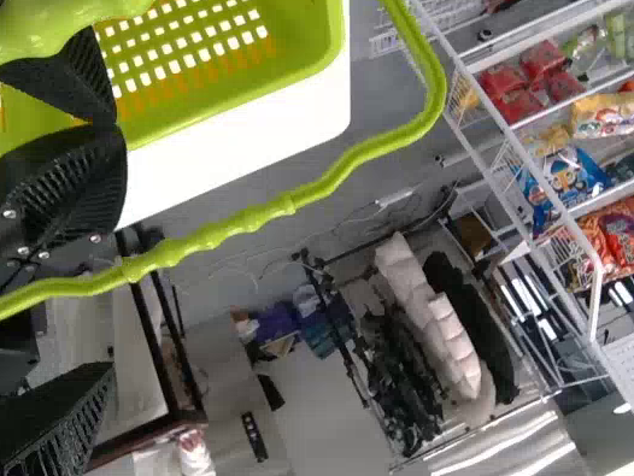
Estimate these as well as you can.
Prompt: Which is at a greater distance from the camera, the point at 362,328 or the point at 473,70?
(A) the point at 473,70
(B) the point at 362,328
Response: B

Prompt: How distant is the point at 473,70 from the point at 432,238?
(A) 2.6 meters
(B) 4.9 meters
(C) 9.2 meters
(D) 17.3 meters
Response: A

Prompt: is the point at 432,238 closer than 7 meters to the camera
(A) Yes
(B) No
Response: A

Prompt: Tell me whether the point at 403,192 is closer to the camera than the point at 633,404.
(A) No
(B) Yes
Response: A

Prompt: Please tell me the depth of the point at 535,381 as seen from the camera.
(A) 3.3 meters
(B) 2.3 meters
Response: A

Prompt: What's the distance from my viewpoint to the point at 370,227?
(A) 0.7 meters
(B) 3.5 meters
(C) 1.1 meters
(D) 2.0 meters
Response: B

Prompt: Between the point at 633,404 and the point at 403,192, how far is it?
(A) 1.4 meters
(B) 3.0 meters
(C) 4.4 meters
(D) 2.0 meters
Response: D

